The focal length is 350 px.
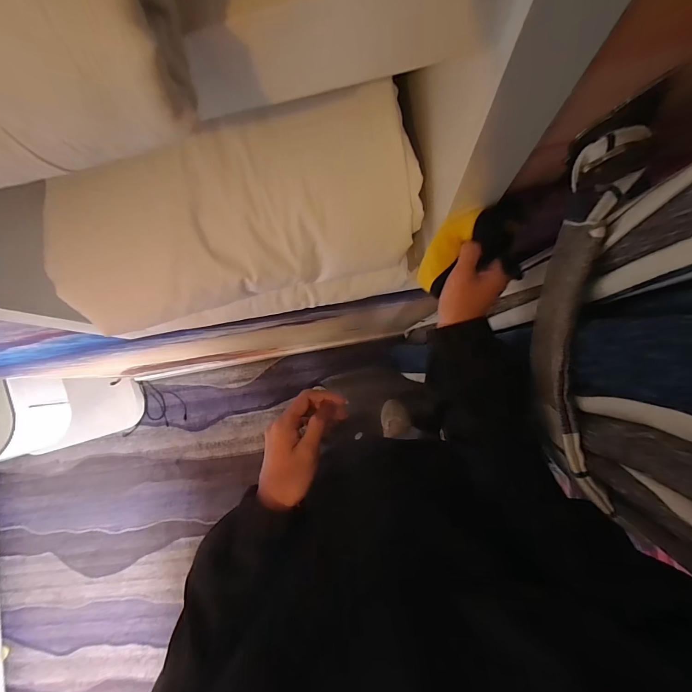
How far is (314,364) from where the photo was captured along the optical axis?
1394mm

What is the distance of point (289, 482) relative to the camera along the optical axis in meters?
0.338

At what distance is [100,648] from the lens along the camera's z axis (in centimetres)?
137.9

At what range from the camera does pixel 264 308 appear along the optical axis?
1.853 ft

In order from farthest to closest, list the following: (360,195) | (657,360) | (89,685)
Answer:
(89,685)
(360,195)
(657,360)

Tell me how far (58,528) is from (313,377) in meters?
1.223

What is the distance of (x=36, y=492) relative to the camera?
4.707 feet

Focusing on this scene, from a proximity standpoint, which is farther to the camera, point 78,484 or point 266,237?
point 78,484

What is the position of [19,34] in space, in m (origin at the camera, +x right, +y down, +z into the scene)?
(-0.104, -0.099, 0.111)

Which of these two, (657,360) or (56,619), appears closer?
(657,360)

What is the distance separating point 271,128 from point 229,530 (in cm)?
40.7

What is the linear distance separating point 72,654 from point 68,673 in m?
0.076

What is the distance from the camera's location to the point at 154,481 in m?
1.409

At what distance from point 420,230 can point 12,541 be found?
196.1 cm

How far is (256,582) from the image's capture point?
28.6cm

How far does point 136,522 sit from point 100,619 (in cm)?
39.1

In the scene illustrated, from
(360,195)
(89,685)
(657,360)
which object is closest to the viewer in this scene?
(657,360)

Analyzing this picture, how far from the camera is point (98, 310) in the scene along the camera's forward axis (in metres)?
0.418

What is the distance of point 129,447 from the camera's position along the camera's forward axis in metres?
1.421

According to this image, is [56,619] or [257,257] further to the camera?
[56,619]

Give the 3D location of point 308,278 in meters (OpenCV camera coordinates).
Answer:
(-0.052, -0.092, 0.476)

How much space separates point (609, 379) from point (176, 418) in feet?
4.843

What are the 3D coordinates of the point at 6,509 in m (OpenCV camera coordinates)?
(-1.393, 0.667, 1.419)
